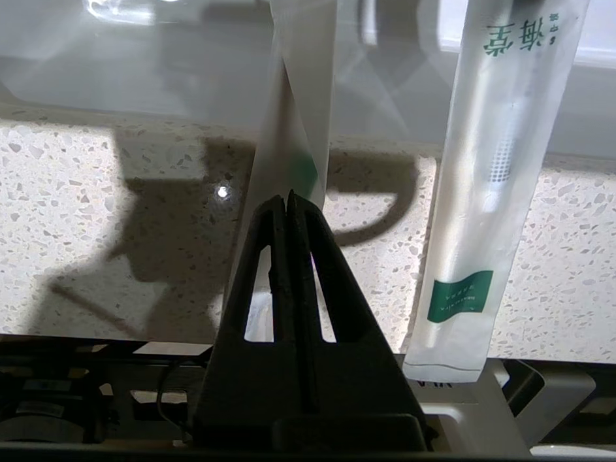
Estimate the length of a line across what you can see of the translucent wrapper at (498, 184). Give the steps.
Real size ≈ 3.7 cm
Endpoints: (440, 169), (532, 193)
Size in the image = √((532 - 440)² + (193 - 169)²) = 95 px
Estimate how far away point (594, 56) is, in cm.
26.0
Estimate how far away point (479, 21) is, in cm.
12.3
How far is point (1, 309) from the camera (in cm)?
21.3
